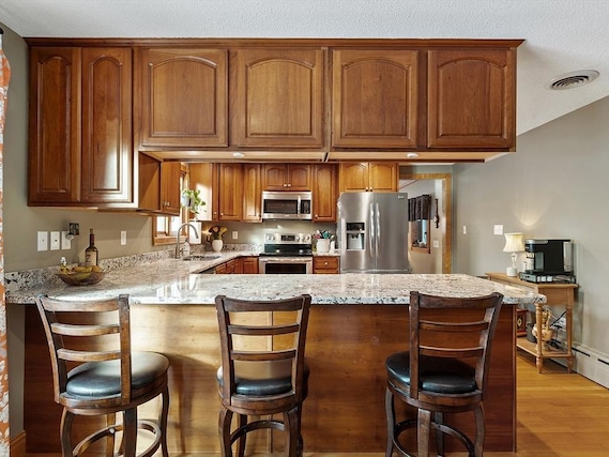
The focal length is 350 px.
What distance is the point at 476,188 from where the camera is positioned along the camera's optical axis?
486 cm

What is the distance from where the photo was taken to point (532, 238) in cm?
370

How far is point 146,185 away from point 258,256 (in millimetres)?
2574

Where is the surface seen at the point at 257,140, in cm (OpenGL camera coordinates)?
(-28, 53, -213)

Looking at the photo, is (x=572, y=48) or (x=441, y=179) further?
(x=441, y=179)

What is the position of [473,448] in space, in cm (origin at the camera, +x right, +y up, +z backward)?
(74, -97, -152)

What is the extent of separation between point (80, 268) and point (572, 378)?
386 centimetres

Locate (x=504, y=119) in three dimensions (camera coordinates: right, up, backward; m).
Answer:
(1.19, 0.65, -2.05)

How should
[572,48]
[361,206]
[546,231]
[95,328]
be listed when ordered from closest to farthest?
[95,328] < [572,48] < [546,231] < [361,206]

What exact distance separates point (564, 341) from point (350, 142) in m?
2.88

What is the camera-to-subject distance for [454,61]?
2071 mm

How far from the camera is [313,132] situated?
2113 millimetres

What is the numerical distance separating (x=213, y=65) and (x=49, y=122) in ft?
3.39

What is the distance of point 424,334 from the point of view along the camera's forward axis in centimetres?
188

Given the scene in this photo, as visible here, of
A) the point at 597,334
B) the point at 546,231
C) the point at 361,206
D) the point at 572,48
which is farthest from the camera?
the point at 361,206

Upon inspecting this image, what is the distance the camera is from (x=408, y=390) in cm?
151

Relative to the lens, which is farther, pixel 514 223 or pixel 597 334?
pixel 514 223

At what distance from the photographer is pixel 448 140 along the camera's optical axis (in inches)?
82.0

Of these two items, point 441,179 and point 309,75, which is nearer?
point 309,75

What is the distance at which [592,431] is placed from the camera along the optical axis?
220 centimetres

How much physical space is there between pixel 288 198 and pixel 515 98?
335cm

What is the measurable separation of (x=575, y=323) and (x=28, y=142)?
446 centimetres

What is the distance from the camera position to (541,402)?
8.40 ft
